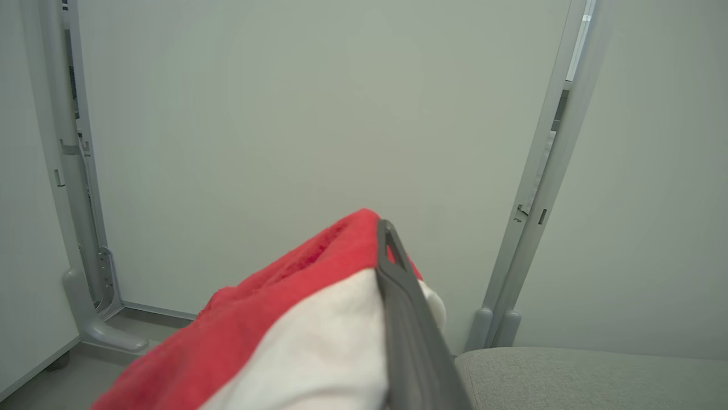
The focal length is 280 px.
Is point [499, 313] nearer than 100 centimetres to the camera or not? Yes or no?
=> yes
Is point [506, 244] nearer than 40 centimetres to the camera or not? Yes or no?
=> no
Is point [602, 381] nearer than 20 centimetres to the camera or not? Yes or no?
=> no
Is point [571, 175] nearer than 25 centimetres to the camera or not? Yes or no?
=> no
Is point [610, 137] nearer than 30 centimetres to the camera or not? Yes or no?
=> no
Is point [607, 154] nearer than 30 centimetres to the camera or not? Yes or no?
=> no
